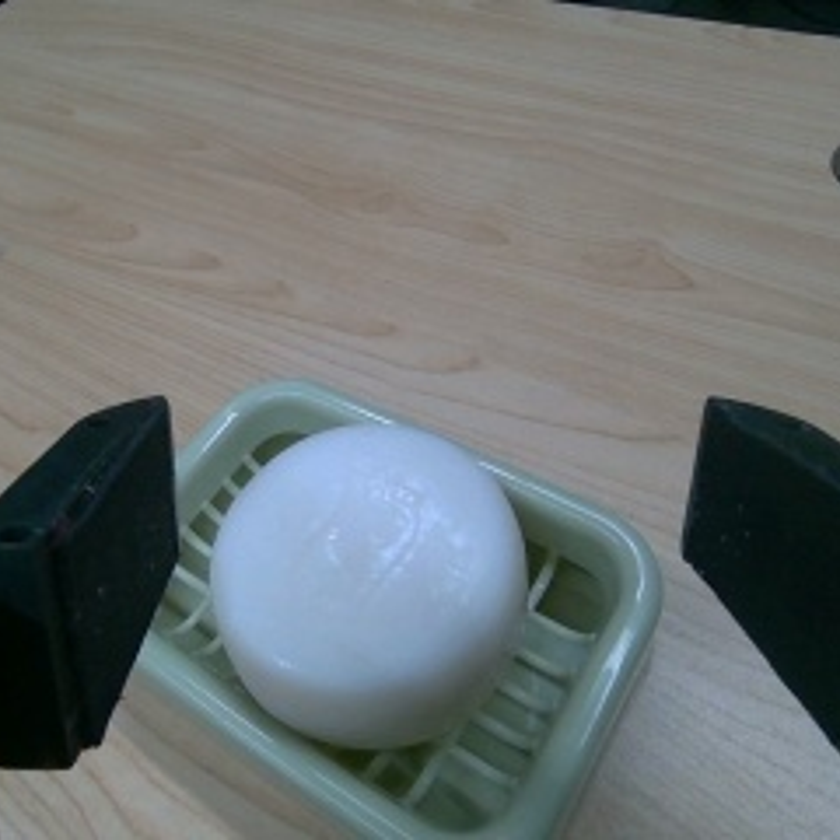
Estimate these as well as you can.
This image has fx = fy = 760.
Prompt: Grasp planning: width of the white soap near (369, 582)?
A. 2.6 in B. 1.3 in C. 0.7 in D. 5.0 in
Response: A.

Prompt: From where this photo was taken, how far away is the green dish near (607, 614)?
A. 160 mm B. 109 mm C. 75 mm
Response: A.

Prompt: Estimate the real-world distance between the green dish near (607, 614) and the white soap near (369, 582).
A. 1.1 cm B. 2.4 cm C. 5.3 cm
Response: C.

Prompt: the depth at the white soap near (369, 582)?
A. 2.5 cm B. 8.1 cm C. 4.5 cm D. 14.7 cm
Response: D.

